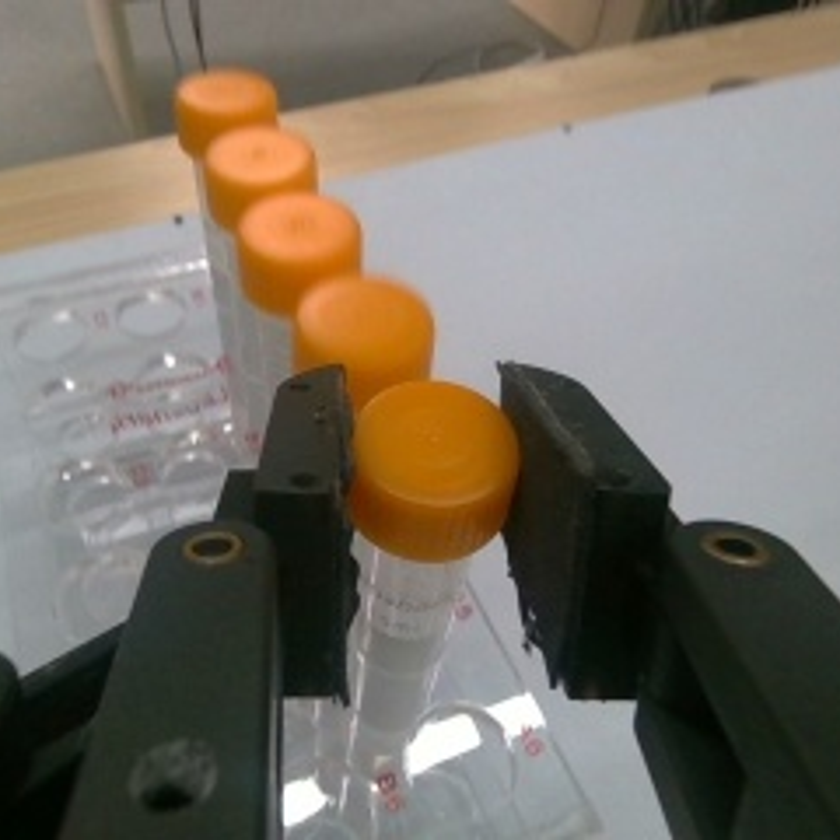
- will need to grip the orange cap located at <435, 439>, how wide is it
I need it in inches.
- Maybe 0.7 inches.
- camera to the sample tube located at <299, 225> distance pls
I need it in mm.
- Estimated at 124 millimeters.
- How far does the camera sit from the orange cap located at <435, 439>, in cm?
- It's 8.8 centimeters away.
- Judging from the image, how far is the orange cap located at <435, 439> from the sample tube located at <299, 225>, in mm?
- Roughly 53 millimeters.
